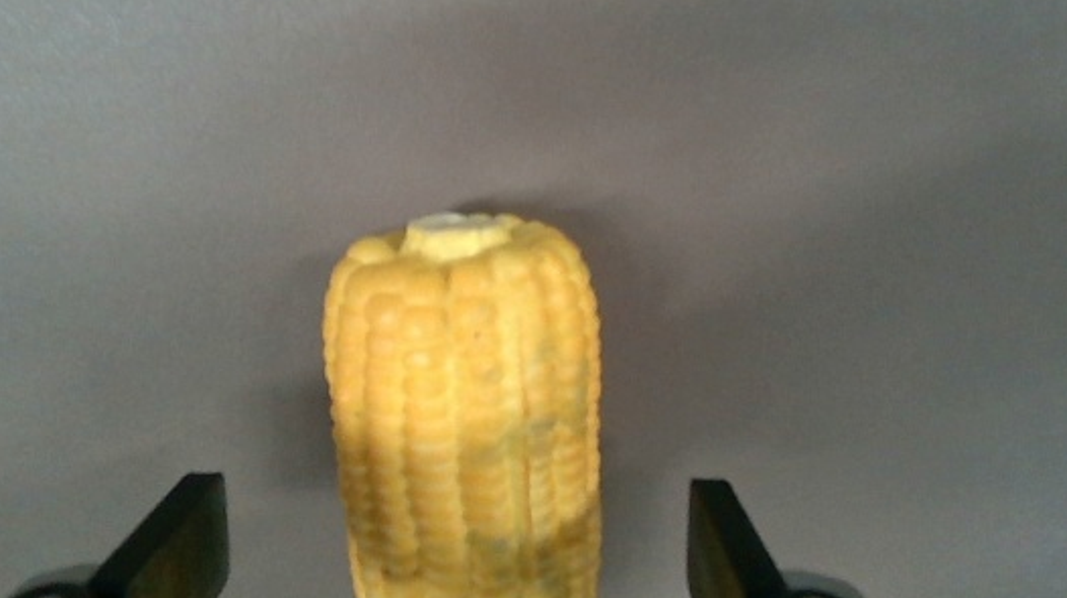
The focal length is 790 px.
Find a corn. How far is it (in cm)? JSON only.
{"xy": [463, 331], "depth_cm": 13.1}
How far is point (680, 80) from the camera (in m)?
0.160
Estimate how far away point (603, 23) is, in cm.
15.7
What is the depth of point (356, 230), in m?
0.167
